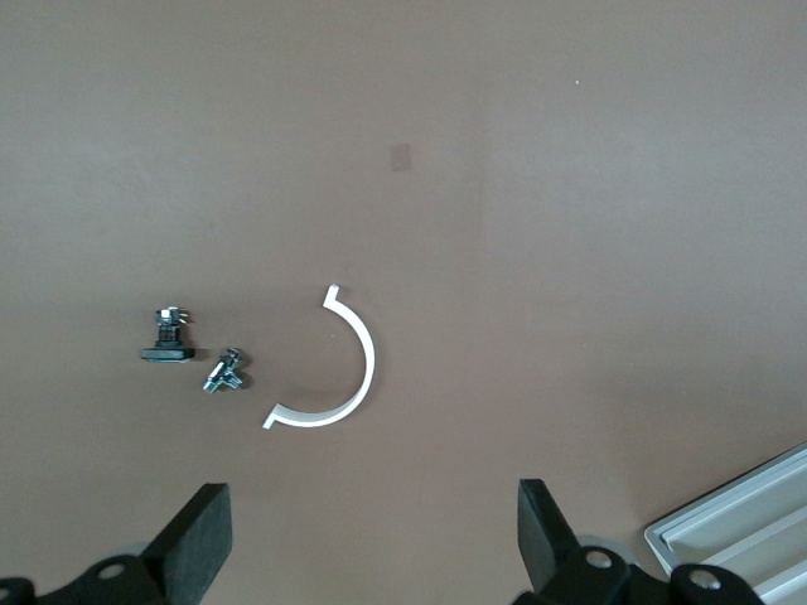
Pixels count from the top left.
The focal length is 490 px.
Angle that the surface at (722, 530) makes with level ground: 64°
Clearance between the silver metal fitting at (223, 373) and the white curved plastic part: 1.9 in
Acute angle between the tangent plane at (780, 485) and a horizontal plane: 43°
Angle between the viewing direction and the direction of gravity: 9°
